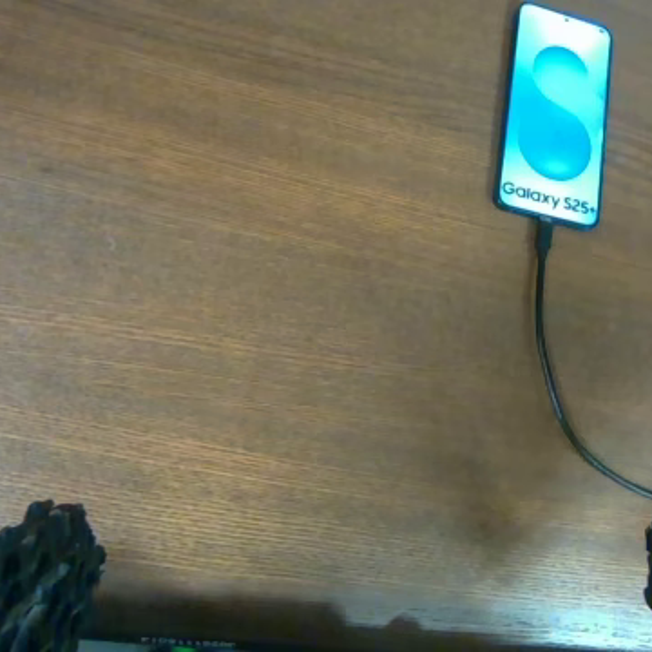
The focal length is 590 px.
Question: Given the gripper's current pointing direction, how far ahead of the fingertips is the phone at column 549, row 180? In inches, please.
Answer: 12.8

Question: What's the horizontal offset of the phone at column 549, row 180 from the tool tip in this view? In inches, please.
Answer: 4.6 to the right

